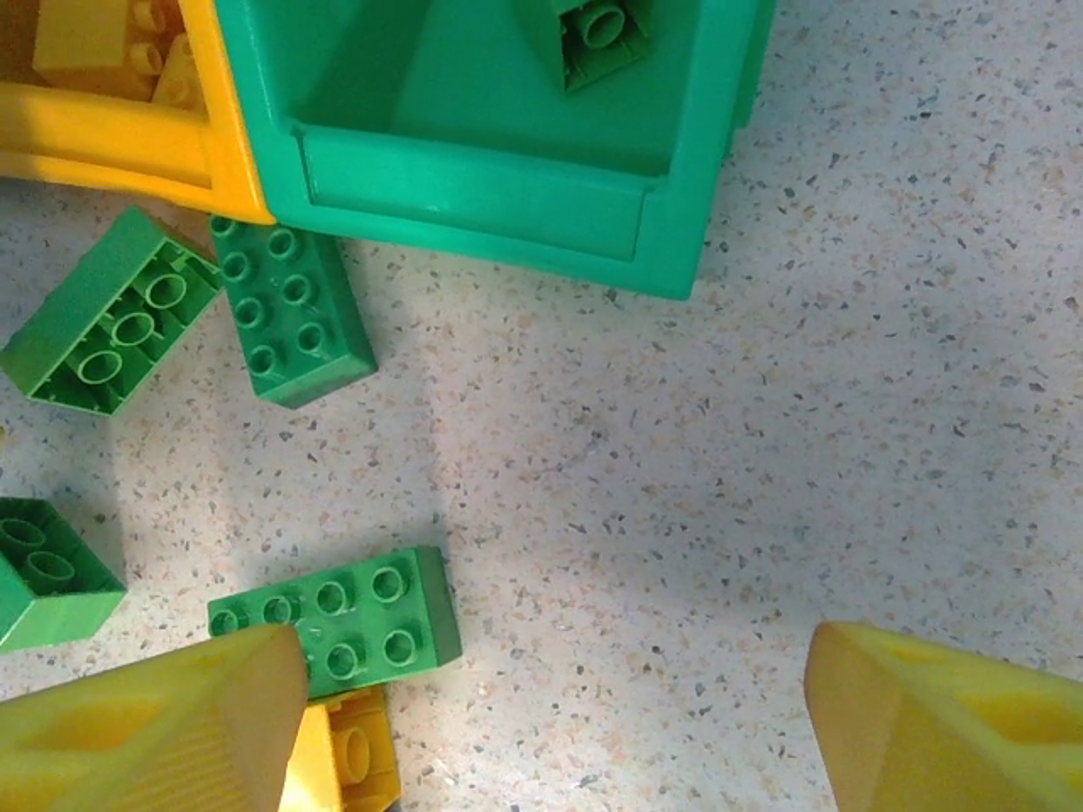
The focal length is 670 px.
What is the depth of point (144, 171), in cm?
19.4
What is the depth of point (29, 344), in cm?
19.7
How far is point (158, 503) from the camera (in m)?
0.213
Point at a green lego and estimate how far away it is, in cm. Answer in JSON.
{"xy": [374, 621], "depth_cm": 17.2}
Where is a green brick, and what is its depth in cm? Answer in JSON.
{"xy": [58, 591], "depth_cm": 19.4}
